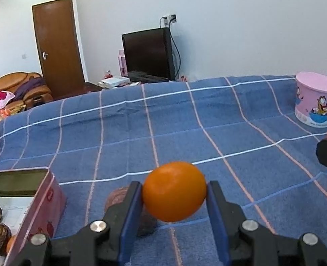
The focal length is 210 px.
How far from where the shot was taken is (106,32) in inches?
104.34

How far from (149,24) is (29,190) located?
193.8cm

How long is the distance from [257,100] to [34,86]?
348.7 centimetres

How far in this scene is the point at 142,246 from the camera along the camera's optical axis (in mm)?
165

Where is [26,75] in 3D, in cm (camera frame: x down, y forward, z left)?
(-102.9, 303.5, 251.3)

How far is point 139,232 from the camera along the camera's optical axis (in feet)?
0.549

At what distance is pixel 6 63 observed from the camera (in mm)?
2932

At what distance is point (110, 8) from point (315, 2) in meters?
2.441

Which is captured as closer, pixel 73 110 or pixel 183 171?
pixel 183 171

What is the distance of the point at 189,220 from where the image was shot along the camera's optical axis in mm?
187

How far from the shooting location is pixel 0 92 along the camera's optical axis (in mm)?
2548

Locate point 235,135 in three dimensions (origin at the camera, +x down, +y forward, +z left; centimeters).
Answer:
(0.4, 31.8, -11.7)

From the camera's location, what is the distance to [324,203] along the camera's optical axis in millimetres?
162

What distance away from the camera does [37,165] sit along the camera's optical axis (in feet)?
0.992

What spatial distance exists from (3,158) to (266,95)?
1.883 feet

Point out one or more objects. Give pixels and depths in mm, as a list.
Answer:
- blue cloth (180, 123): 367 mm
- open pink tin (43, 214): 170 mm
- small smooth orange (174, 201): 104 mm

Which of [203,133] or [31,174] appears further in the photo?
[203,133]

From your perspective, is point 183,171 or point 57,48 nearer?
point 183,171
